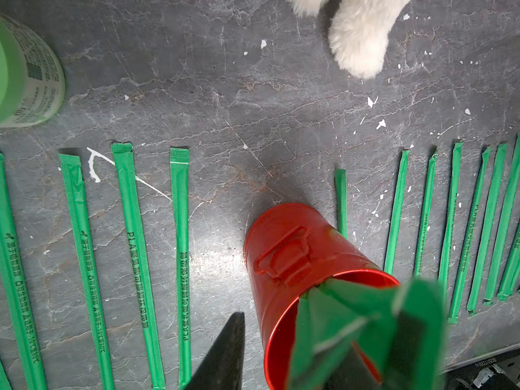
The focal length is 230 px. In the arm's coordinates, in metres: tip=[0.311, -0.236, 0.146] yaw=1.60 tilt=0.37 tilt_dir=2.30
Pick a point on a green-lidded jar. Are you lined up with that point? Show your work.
Green-lidded jar: pixel (9, 79)
Where the gripper would land: (242, 221)
Error right in the picture ~ -0.118 m
Error up in the picture ~ 0.098 m
Picture right, in the arm's axes = (cos(yaw), sin(yaw)) = (cos(1.60), sin(1.60)) = (-0.029, 1.000)
Picture up, in the arm's axes = (-sin(yaw), cos(yaw)) = (-1.000, -0.029)
Move = error right * picture right + error up * picture up = -0.118 * (-0.029, 1.000) + 0.098 * (-1.000, -0.029) = (-0.095, -0.121) m
Goal = tip + move = (0.311, -0.236) + (-0.095, -0.121) = (0.216, -0.357) m
Distance to move = sqrt((-0.095)**2 + (-0.121)**2) = 0.154 m
Lined up (within 0.02 m)? 0.154 >= 0.02, so no
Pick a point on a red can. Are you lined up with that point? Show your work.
Red can: pixel (297, 252)
Where the gripper would land: (242, 221)
Error right in the picture ~ 0.025 m
Error up in the picture ~ 0.004 m
Picture right, in the arm's axes = (cos(yaw), sin(yaw)) = (cos(1.60), sin(1.60)) = (-0.029, 1.000)
Picture up, in the arm's axes = (-sin(yaw), cos(yaw)) = (-1.000, -0.029)
Move = error right * picture right + error up * picture up = 0.025 * (-0.029, 1.000) + 0.004 * (-1.000, -0.029) = (-0.005, 0.025) m
Goal = tip + move = (0.311, -0.236) + (-0.005, 0.025) = (0.306, -0.211) m
Distance to move = sqrt((-0.005)**2 + 0.025**2) = 0.025 m
Lined up (within 0.02 m)? 0.025 >= 0.02, so no
